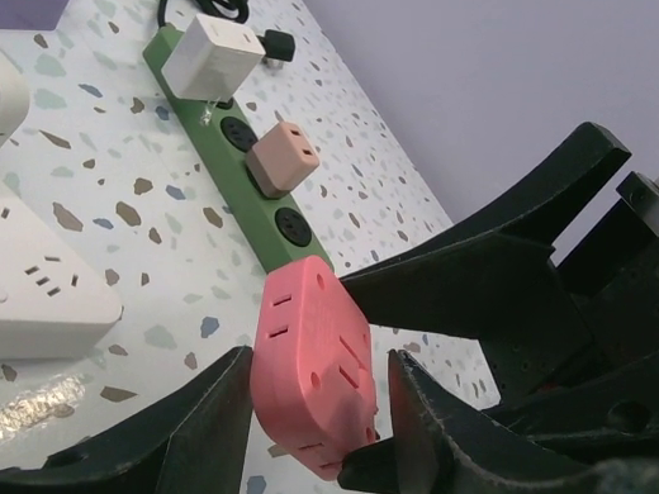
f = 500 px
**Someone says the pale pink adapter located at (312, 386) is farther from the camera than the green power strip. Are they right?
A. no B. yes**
A. no

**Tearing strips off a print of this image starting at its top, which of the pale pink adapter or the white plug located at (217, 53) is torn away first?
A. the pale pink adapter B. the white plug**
B. the white plug

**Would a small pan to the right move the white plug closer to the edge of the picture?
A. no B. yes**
B. yes

